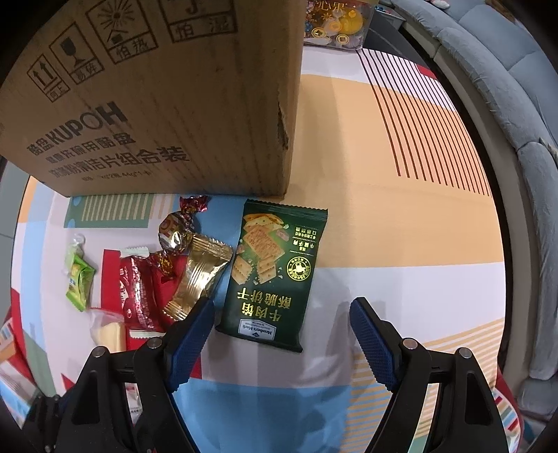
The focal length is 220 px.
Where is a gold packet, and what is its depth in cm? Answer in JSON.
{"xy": [210, 255], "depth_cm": 12.8}
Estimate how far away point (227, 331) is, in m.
0.117
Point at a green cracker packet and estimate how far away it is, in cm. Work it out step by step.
Position in the image: (272, 273)
Edges: (233, 266), (311, 281)
Span in pixels = sqrt((311 - 233)^2 + (281 - 266)^2) = 79 px
Physical span ≈ 4.7 cm
Depth = focal length * physical span / span in pixels = 220 * 4.7 / 79 = 13.1 cm
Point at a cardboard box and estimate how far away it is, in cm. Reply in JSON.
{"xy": [125, 96], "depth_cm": 4.6}
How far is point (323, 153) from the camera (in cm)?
15.1
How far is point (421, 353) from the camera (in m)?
0.064
